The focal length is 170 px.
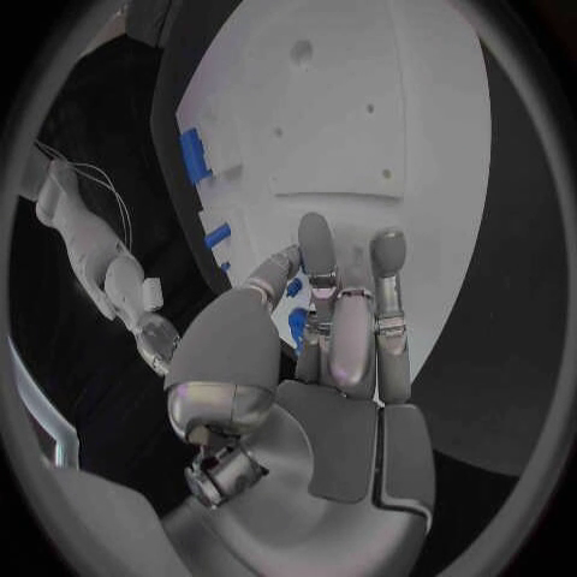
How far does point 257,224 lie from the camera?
0.190m

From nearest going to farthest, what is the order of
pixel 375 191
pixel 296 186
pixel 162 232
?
pixel 375 191
pixel 296 186
pixel 162 232

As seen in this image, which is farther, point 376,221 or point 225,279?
point 225,279

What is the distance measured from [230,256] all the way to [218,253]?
5.4 cm

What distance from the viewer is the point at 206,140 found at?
0.512 feet

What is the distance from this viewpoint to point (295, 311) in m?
0.217

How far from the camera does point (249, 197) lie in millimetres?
176

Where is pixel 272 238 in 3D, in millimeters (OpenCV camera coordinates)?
(-23, -46, 185)

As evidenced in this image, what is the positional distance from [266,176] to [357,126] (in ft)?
0.310

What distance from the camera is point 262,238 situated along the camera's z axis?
0.649 ft

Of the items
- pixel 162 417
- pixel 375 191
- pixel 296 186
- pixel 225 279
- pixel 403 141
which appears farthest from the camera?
pixel 162 417

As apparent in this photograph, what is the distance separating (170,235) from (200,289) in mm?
449

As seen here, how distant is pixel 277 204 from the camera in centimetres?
15.4

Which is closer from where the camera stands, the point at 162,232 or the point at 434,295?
the point at 434,295

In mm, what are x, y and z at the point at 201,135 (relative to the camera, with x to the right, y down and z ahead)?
(-119, -160, 159)

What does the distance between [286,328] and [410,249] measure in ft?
0.754

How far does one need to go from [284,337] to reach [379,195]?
0.878ft

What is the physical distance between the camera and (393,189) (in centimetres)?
7.8

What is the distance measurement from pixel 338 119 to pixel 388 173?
0.040m

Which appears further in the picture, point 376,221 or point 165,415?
point 165,415

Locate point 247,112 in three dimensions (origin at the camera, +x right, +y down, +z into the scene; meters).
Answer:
(-0.041, -0.128, 0.113)

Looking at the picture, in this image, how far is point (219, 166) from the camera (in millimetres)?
150

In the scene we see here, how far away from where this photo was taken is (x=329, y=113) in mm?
77
